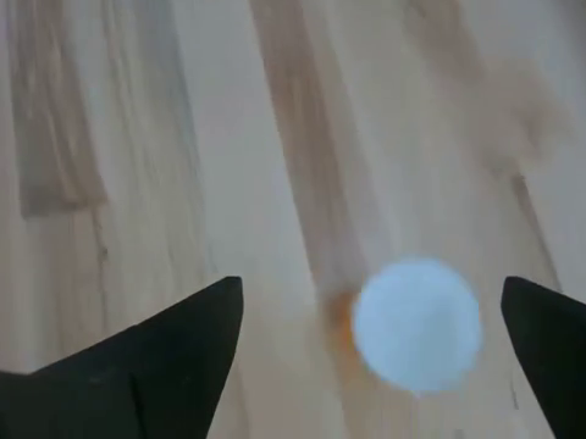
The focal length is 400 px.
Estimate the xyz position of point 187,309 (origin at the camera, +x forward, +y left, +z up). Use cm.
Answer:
(8.5, 2.2, -1.9)

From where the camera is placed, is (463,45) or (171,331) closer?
(171,331)

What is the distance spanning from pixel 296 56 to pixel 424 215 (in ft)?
0.392

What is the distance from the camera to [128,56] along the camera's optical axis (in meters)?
0.229

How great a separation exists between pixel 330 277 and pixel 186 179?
0.299 feet

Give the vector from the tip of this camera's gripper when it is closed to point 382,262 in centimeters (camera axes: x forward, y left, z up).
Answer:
(9.9, -2.8, -0.4)

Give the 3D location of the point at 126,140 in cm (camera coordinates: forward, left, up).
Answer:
(21.7, 8.8, 4.2)

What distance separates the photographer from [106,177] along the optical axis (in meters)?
0.212

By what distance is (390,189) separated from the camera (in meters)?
0.217

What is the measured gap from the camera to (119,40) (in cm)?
23.2

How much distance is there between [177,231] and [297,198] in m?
0.064

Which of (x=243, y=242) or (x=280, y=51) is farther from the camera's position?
(x=280, y=51)

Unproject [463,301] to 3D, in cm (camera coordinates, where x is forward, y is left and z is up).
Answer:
(13.5, -6.0, -2.9)

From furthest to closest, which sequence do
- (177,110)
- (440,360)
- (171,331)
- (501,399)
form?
(177,110) → (501,399) → (440,360) → (171,331)

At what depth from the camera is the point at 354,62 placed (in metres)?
0.236

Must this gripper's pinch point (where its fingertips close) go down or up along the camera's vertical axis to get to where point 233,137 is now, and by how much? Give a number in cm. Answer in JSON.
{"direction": "up", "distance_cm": 6.4}

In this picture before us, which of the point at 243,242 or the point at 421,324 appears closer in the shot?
the point at 421,324

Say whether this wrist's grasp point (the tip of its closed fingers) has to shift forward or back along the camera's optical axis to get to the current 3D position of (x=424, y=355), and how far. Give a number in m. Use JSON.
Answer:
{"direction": "forward", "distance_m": 0.022}

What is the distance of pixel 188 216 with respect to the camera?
0.685 ft

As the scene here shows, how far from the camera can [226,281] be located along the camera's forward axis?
0.103 meters

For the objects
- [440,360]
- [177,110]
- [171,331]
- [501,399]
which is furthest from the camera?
[177,110]

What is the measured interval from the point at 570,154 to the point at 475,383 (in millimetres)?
150

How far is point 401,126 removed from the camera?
0.227 metres

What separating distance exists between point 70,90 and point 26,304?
0.371ft

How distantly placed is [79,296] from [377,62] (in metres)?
0.206

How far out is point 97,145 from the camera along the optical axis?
21.6 centimetres

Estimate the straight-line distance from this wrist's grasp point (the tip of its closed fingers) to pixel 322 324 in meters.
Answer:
0.097
